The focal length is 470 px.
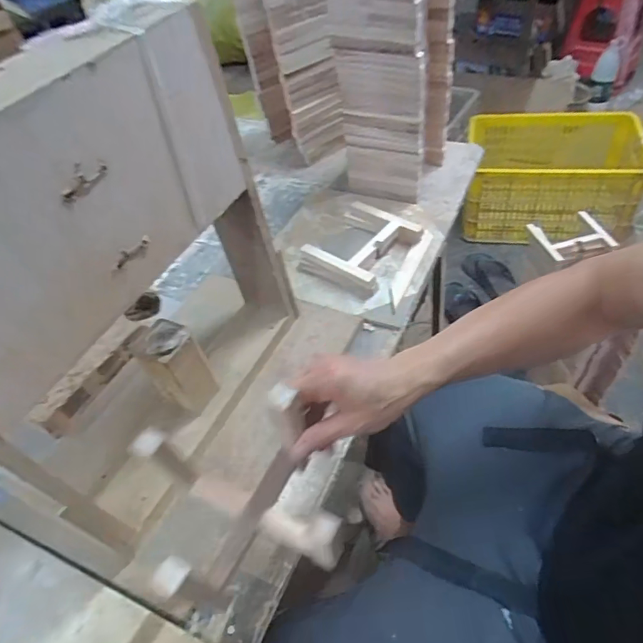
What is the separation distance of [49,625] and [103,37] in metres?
0.579

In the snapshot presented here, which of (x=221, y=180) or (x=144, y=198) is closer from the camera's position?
(x=144, y=198)

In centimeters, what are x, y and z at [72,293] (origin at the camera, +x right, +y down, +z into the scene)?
(-20.4, -2.2, 40.6)

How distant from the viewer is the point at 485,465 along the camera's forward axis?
579 millimetres

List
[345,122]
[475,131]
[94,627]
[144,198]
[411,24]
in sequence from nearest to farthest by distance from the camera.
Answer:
1. [144,198]
2. [94,627]
3. [411,24]
4. [345,122]
5. [475,131]

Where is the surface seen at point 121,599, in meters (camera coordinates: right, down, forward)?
(-0.218, 0.306, 0.509)

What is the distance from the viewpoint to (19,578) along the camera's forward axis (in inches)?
21.70

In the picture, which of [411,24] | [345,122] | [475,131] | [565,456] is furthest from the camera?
[475,131]

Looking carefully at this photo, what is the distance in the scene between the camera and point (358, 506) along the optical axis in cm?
103.2

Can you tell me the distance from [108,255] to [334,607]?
433 millimetres

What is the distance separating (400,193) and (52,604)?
839mm

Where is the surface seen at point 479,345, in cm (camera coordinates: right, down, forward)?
(15.8, 2.5, 45.4)

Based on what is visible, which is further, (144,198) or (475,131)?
(475,131)

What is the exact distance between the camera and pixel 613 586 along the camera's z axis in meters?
0.335

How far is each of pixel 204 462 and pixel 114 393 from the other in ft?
0.632

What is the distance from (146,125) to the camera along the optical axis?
434 millimetres

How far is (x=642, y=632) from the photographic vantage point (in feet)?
1.007

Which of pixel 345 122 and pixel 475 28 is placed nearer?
pixel 345 122

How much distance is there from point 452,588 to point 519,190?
142.3 centimetres

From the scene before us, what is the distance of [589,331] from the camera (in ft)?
1.478

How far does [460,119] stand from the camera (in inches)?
74.94

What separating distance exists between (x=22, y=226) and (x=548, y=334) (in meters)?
0.455

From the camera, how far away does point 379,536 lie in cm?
101.2
